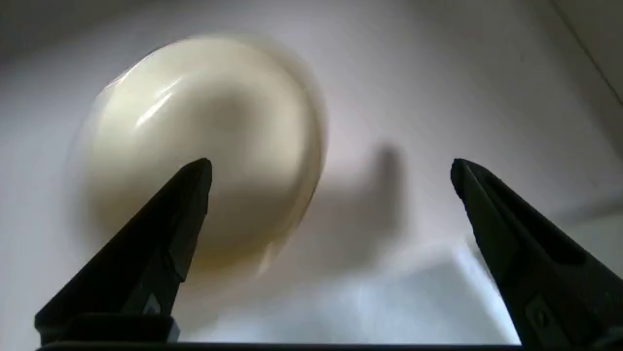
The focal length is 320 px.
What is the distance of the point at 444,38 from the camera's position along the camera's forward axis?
21.0 centimetres

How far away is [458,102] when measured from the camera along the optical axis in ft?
0.639

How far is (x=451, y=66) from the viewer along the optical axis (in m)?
0.203

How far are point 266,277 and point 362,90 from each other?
136 millimetres

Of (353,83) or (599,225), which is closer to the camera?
(599,225)

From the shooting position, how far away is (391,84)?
0.210 m

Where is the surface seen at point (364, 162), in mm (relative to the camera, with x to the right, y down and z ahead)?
(34, -7, 199)

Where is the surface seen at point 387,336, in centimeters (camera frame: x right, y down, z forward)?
(4.1, 8.7, 16.8)

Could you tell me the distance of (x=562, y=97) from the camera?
0.180 metres

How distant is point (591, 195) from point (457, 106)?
0.082m

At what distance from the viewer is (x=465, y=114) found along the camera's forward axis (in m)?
0.192

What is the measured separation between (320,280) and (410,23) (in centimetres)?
18.1

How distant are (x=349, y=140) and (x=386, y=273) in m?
0.084

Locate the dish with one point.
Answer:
(203, 146)

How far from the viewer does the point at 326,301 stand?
18.1 cm

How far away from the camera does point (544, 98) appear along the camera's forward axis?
18.2cm
